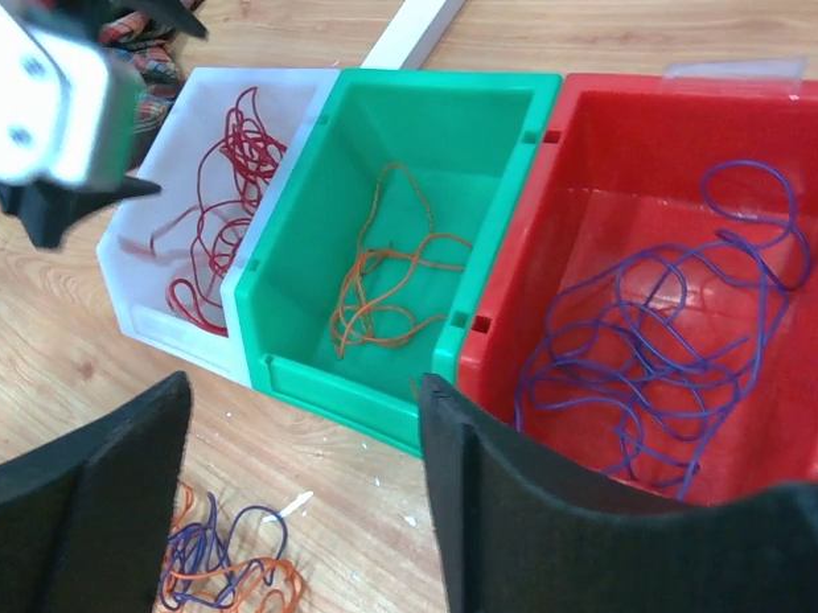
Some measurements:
What's the lateral misalignment of the white bin at 171,337 relative to the jaws?
left 9.3 cm
Ignoring left-right and up-down, how far ahead of the fingers along the gripper's axis is the red bin at 699,119?
13.0 cm
Give me the side offset to the red bin at 699,119, measured from the fingertips.
right 15.8 cm
How far to go forward till I'm level with the white bin at 171,337?
13.6 cm
What's the along-axis gap between the gripper tips and the green bin at 461,145?
19.7 cm
